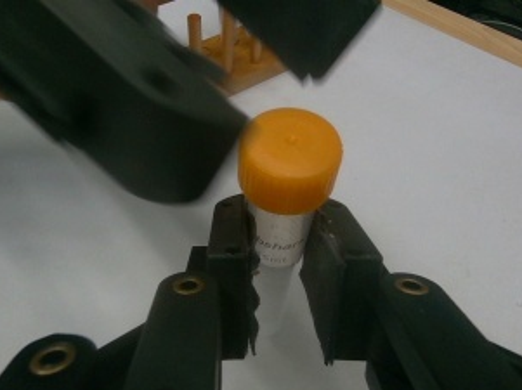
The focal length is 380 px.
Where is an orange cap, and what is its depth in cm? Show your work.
Location: (290, 151)
Endpoints: (286, 214), (293, 108)
Apparent size = √((293 − 286)² + (214 − 108)²) = 106 px
Real size ≈ 1.8 cm
Depth = focal length × real size ÷ apparent size = 380 × 1.8 ÷ 106 = 6.5 cm
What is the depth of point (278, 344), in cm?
20.0
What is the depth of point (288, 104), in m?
0.320
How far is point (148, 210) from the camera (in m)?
0.250
